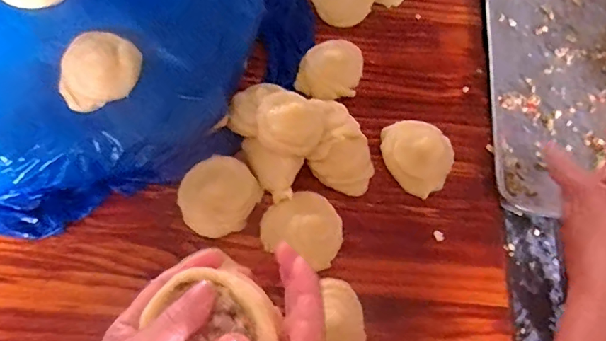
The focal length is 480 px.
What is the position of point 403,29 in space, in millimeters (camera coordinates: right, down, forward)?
(139, -196, 668)

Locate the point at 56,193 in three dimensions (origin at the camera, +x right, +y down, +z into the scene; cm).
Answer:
(-26.5, 2.5, 51.7)

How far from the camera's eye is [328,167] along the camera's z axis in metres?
0.555

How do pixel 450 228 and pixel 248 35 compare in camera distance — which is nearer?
pixel 450 228

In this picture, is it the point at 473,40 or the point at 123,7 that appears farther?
the point at 473,40

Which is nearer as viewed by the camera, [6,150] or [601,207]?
[601,207]

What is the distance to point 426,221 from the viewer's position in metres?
0.556

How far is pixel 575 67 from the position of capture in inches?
27.47

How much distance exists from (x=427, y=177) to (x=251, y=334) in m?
0.338

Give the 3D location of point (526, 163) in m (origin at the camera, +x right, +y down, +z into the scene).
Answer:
(0.291, -0.010, 0.627)

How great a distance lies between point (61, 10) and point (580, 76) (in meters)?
0.680

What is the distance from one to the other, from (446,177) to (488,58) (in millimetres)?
191

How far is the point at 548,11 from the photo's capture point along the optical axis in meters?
0.736

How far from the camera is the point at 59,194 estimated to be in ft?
1.703

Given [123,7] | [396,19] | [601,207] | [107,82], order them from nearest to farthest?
[601,207], [107,82], [123,7], [396,19]

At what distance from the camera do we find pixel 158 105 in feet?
1.717

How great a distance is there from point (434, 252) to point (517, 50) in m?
0.352

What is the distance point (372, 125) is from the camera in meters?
0.597

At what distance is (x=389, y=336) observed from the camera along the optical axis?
498 mm

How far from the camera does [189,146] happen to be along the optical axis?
0.535 m

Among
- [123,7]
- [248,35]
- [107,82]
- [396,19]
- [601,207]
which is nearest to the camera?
[601,207]

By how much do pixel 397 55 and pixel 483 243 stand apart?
272 mm

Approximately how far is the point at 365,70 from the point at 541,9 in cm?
32.6
